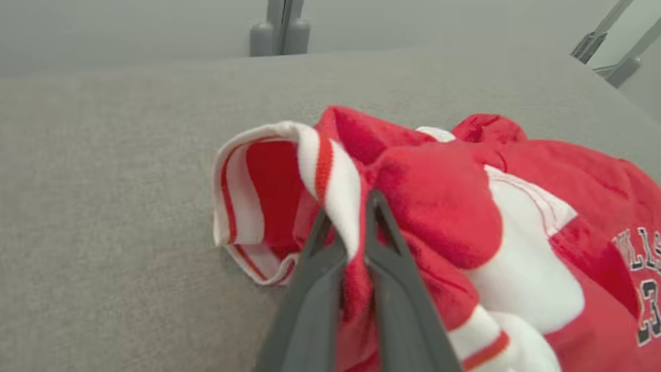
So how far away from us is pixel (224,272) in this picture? approximately 8.0 inches
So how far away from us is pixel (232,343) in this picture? approximately 7.3 inches
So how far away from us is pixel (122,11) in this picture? approximately 18.8 inches
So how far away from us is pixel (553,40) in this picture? approximately 36.9 inches
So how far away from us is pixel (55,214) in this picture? approximately 8.2 inches
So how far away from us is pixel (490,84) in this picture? approximately 15.7 inches
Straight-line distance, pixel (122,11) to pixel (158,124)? approximately 12.7 inches
